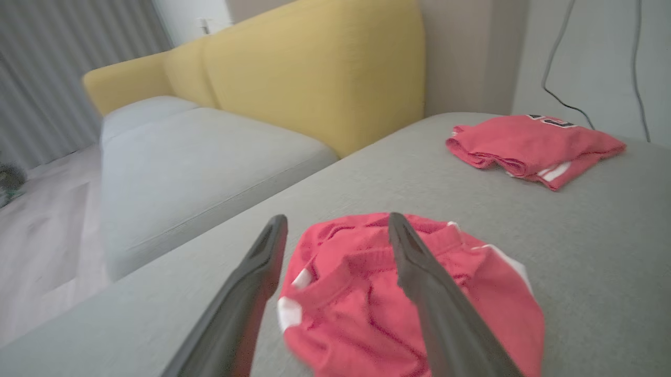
Question: Depth ordering question: the spot at (179,191) in front of the garment seen at (367,293) relative to the camera?
(A) Yes
(B) No
Answer: B

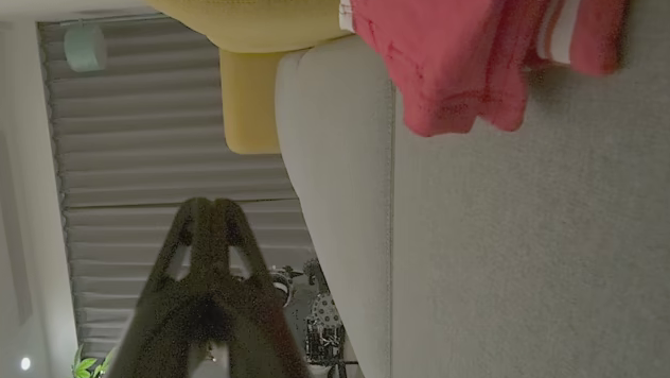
Question: Depth ordering question: the spot at (409,365) in front of the spot at (4,262) relative to the camera?
(A) Yes
(B) No
Answer: A

